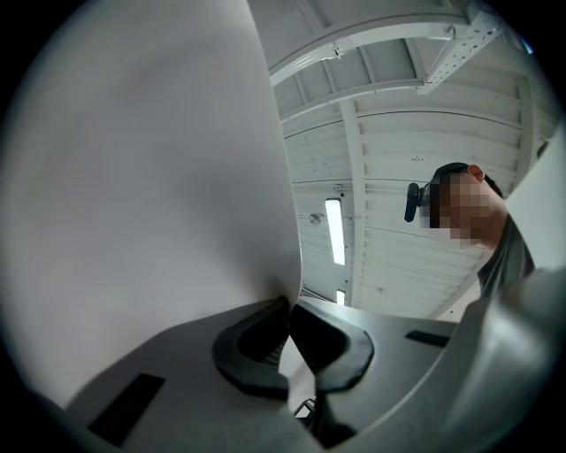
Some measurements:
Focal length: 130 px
Where in the image can you see a strip light?
Answer: column 334, row 232
